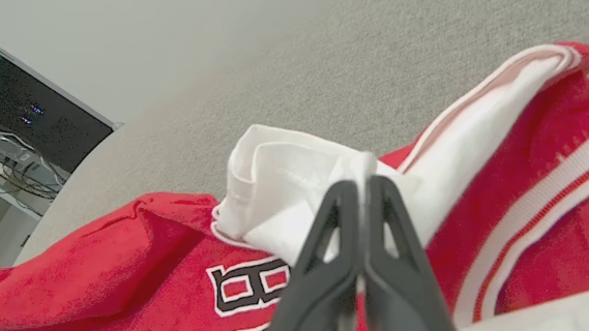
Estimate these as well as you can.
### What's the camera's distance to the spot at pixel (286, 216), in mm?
153 millimeters

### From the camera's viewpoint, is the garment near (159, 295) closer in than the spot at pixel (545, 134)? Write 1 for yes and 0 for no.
0

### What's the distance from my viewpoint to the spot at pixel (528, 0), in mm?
231 millimeters

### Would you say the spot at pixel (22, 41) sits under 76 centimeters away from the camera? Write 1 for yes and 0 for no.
0

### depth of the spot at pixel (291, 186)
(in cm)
15.1 centimeters

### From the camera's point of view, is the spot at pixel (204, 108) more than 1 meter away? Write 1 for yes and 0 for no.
0

